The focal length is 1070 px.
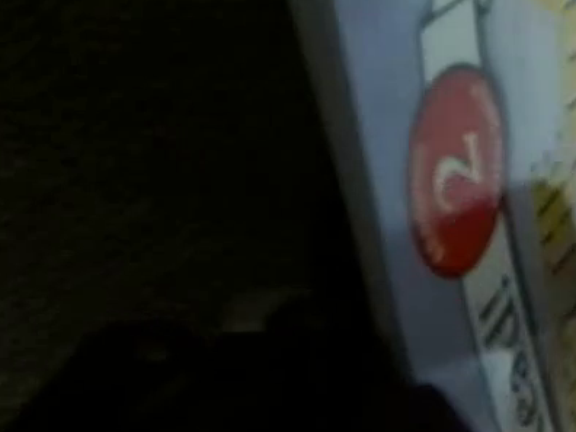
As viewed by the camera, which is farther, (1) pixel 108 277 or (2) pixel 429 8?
(1) pixel 108 277

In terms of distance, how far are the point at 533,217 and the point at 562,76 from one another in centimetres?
2.0

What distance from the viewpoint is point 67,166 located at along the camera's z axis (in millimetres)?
159

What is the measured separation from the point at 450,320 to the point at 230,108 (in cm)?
4.6

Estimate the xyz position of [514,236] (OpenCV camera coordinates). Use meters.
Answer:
(0.029, 0.003, 0.136)

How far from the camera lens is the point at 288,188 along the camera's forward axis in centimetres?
15.9

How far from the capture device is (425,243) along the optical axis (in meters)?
0.118

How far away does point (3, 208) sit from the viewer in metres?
0.168

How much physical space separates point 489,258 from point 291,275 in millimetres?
46

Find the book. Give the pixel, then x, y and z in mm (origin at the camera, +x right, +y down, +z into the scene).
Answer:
(457, 173), at (19, -5, 122)

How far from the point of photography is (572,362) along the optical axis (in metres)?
0.156

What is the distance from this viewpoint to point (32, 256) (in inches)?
6.86

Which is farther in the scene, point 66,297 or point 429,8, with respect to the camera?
point 66,297

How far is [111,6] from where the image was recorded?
5.55 inches

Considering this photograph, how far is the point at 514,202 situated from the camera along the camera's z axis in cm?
13.5

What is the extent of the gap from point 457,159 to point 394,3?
0.023 m

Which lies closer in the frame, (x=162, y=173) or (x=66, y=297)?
(x=162, y=173)

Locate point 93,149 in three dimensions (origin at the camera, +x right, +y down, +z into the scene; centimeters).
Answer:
(-2.8, -1.0, 15.7)
